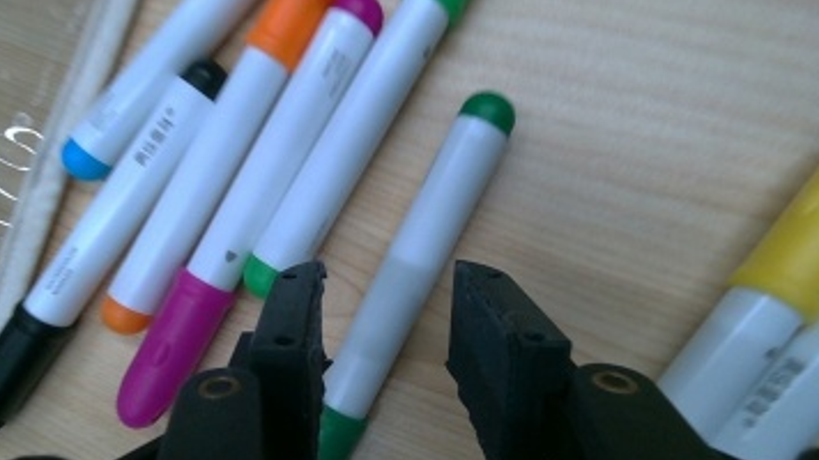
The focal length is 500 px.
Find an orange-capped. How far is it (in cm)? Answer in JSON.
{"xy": [277, 31], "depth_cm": 13.5}
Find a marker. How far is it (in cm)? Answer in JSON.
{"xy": [475, 146], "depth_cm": 12.4}
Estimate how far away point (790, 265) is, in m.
0.107
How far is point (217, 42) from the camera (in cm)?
14.8
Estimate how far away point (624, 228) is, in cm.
12.9
